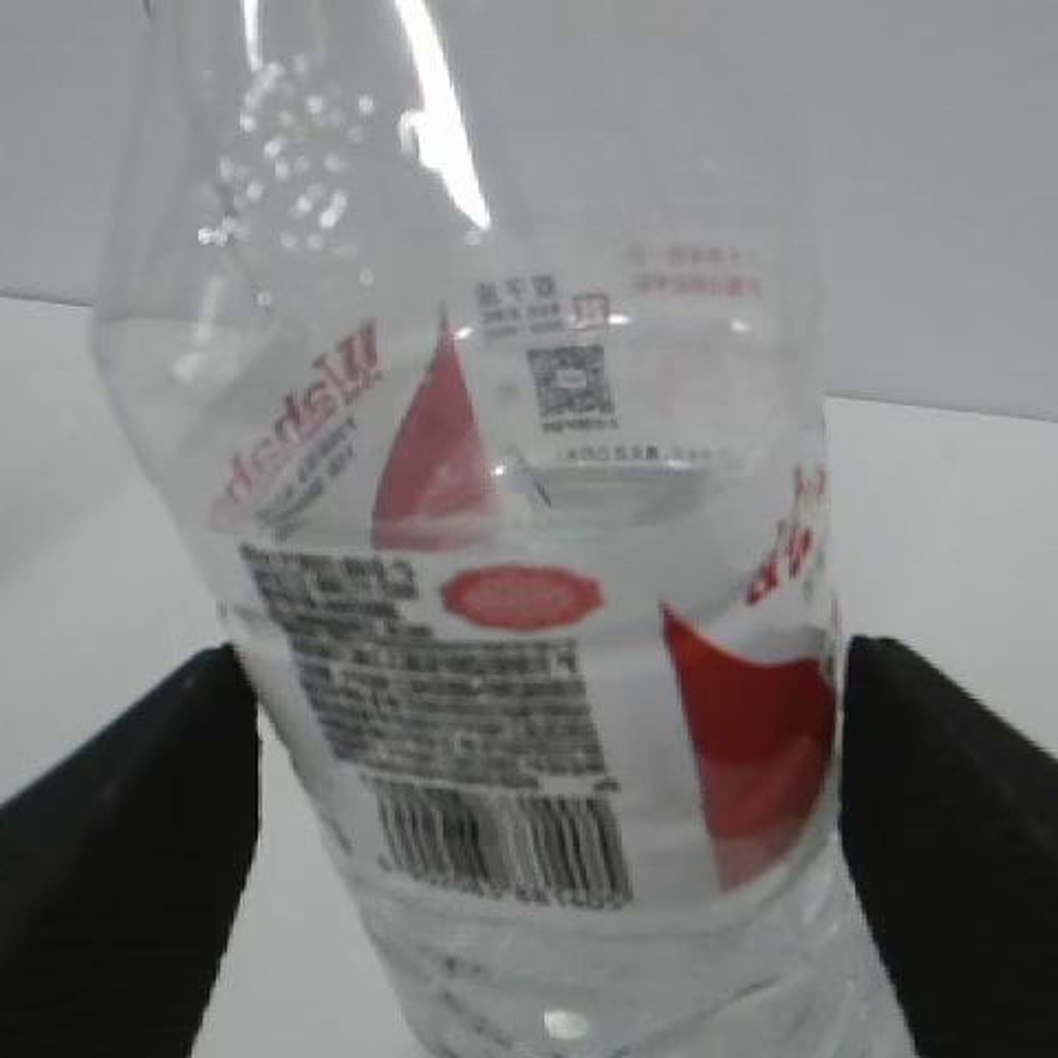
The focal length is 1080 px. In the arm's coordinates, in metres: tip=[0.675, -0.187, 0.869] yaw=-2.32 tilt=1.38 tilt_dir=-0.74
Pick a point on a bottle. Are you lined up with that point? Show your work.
Bottle: pixel (505, 660)
Spot straight below the gripper: below the picture
Error right in the picture ≈ -0.002 m
Error up in the picture ≈ -0.013 m, ignoring height (the point only appears above the landing spot because of the viewpoint)
Picture right, in the arm's axes = (cos(yaw), sin(yaw)) = (cos(-2.32), sin(-2.32)) = (-0.681, -0.732)
Picture up, in the arm's axes = (-sin(yaw), cos(yaw)) = (0.732, -0.681)
Move = error right × picture right + error up × picture up = -0.002 × (-0.681, -0.732) + (-0.013) × (0.732, -0.681) = (-0.008, 0.010) m
Target = tip + move = (0.675, -0.187) + (-0.008, 0.010) = (0.667, -0.177) m
Distance to move = √((-0.008)² + 0.010²) = 0.013 m
Lined up (within 0.02 m)? 0.013 < 0.02, so yes
